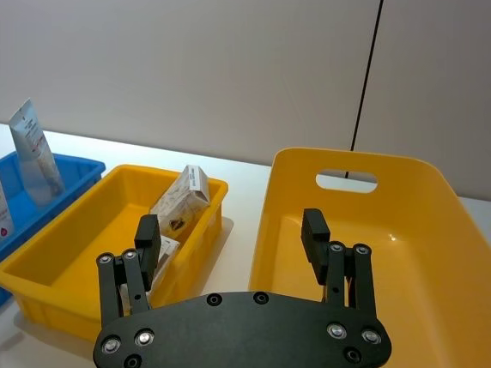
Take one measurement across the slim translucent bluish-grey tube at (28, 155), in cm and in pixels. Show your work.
Actual span ≈ 4.3 cm
Edge pixels: (18, 160), (49, 148)
Span in the image = √((49 - 18)² + (160 - 148)²) = 33 px
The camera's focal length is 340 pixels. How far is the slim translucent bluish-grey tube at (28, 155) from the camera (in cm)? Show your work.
Distance = focal length × actual span / span in the image = 340 × 4.3 / 33 = 44.3 cm
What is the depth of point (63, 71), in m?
0.71
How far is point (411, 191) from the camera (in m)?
0.45
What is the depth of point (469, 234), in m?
0.34
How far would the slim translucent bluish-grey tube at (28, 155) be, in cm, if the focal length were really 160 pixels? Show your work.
Distance = focal length × actual span / span in the image = 160 × 4.3 / 33 = 20.8 cm
